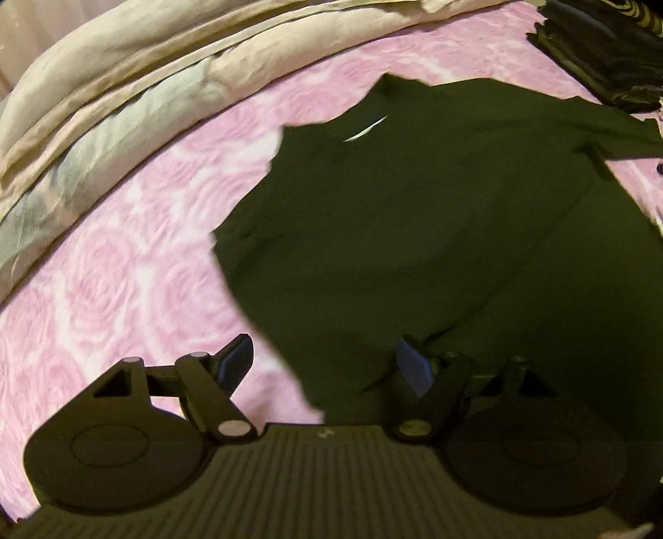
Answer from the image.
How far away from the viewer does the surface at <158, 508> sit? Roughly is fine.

Measured from the camera, the surface at <158, 508> is 0.04 m away.

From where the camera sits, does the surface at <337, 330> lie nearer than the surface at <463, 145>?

yes

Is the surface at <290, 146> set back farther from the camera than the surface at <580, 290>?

yes

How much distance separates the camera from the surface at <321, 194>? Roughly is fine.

The z-distance from the camera to the surface at <321, 194> is 0.29 m.

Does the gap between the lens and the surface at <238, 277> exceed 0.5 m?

no

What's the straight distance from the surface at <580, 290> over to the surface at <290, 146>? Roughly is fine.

Taking depth into account, the surface at <580, 290> and the surface at <290, 146> are 0.34 m apart.

